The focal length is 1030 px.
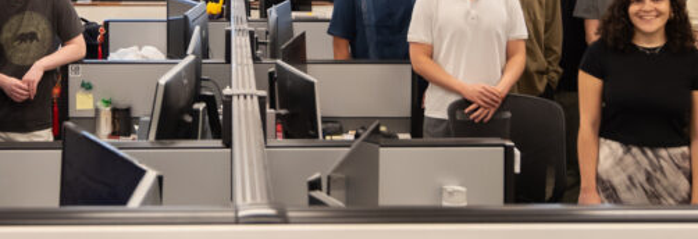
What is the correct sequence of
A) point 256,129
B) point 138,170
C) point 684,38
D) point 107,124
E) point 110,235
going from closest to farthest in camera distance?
point 110,235
point 138,170
point 256,129
point 684,38
point 107,124

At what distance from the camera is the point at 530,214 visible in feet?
4.27

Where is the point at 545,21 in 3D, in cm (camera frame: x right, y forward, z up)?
(72, 389, 36)

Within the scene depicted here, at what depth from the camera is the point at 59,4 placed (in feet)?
10.8

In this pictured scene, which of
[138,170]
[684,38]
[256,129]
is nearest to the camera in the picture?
[138,170]

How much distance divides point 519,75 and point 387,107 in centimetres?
61

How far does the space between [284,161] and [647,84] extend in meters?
1.09

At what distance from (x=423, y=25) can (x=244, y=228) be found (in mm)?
2225

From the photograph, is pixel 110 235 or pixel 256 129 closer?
pixel 110 235

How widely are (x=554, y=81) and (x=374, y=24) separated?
71 centimetres

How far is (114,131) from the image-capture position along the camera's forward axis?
3.58 m

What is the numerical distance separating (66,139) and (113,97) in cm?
203

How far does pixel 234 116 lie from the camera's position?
2095mm

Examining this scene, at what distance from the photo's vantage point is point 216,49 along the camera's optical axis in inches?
201

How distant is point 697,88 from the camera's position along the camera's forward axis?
2765 millimetres

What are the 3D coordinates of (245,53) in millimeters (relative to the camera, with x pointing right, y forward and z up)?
(-295, 2910, 188)

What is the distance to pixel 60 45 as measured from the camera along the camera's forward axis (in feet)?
11.4

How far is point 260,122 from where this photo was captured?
2.04 meters

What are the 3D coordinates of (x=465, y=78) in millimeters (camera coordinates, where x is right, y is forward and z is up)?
(368, 3353, 132)

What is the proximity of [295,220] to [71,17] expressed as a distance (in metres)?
2.29

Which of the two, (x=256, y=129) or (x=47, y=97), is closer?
(x=256, y=129)

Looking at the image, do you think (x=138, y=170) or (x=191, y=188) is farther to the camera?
(x=191, y=188)

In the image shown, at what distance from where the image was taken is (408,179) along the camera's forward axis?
221cm
